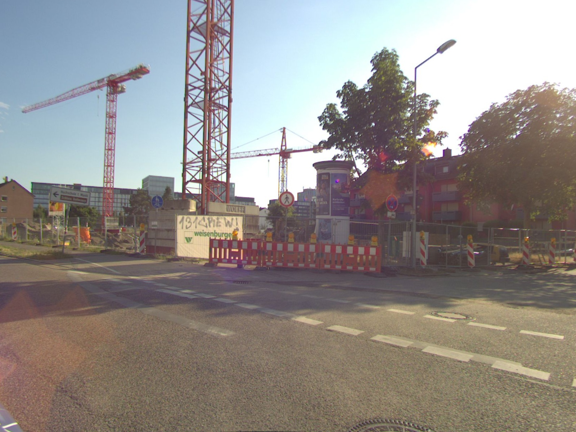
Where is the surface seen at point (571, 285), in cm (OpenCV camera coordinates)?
(890, 214, 1191)

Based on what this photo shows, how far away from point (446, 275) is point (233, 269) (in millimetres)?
8234

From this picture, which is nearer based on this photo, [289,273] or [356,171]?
[289,273]

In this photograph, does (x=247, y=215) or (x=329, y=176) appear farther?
(x=247, y=215)

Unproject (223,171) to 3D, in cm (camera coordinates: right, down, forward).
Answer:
(-385, -256, 2115)

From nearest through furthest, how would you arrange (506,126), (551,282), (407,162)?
(551,282)
(407,162)
(506,126)

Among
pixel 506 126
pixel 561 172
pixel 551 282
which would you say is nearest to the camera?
pixel 551 282

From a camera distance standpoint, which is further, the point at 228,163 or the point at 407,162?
the point at 228,163

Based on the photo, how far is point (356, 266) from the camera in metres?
13.2

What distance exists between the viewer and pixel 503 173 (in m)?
21.0

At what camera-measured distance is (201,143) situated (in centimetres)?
2207

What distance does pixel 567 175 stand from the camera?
20.4 m

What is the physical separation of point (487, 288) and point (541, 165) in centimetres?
1212

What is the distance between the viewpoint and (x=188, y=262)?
47.9ft

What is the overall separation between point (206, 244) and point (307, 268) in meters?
4.21

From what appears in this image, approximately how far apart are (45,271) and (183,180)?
1084 centimetres

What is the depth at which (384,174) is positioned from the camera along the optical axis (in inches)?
601

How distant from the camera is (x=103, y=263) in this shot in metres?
13.7

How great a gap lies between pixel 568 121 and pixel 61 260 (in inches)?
1122

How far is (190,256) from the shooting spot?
48.9 feet

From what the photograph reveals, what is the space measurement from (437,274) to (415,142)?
499cm

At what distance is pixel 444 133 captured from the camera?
15.6m

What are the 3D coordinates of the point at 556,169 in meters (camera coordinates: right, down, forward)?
(13.37, -2.25, 18.82)
